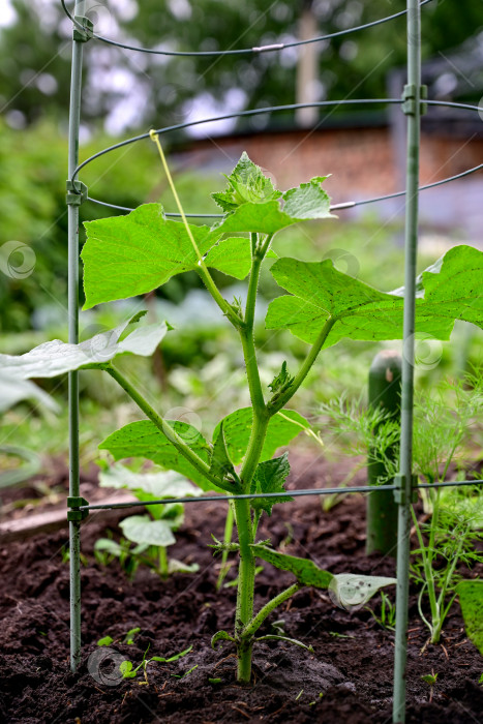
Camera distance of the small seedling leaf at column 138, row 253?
693mm.

